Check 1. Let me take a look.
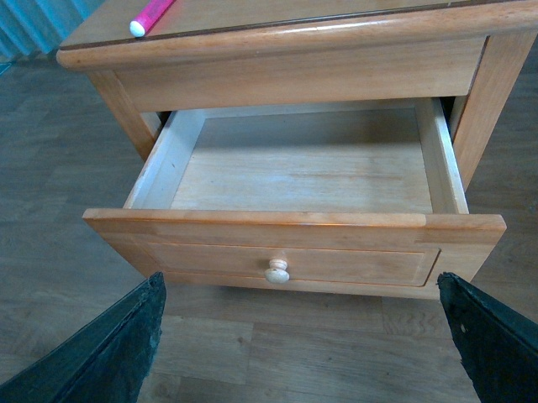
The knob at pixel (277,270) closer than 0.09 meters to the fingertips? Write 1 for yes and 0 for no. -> 0
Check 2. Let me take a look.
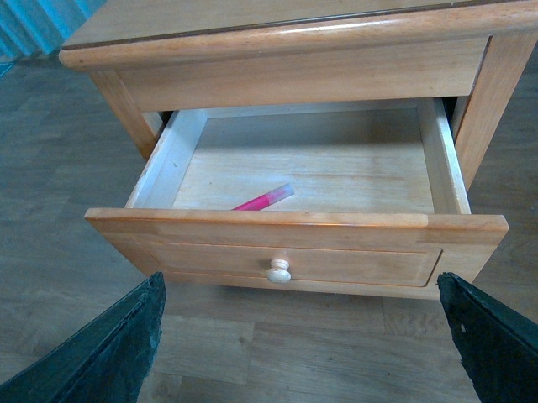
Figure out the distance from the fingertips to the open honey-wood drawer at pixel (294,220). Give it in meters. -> 0.174 meters
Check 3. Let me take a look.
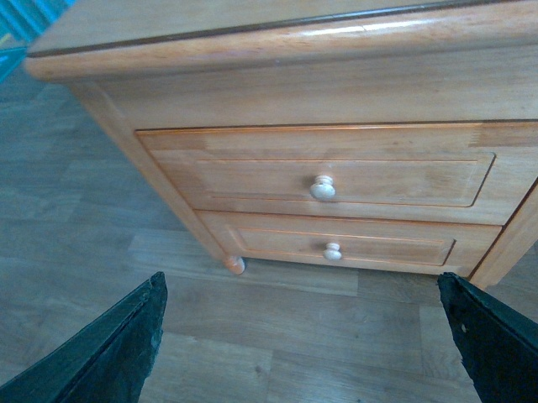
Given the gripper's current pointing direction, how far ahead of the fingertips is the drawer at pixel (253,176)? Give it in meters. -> 0.255 meters
